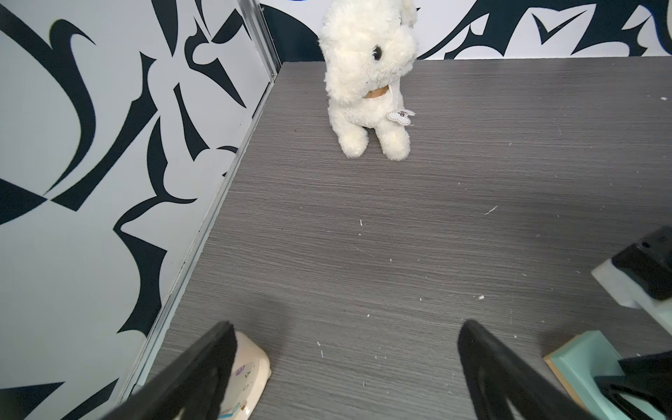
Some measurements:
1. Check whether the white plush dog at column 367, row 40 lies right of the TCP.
yes
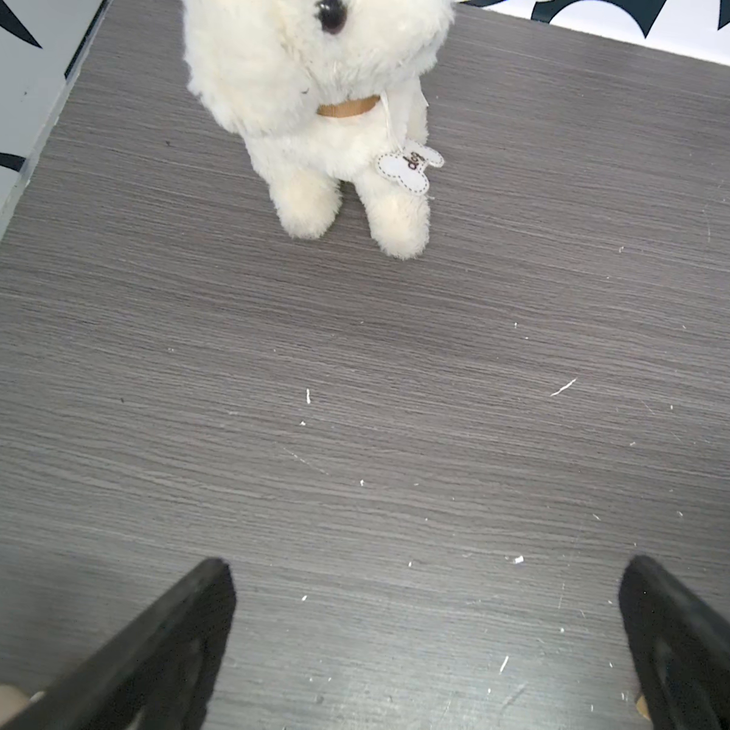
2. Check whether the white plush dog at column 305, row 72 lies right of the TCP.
no
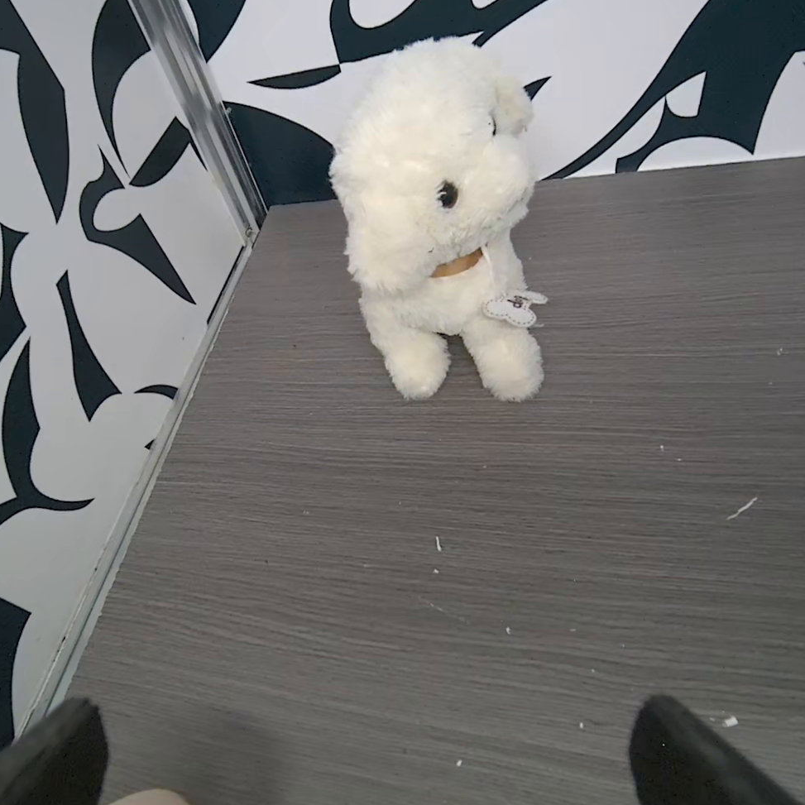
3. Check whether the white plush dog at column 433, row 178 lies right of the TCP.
yes
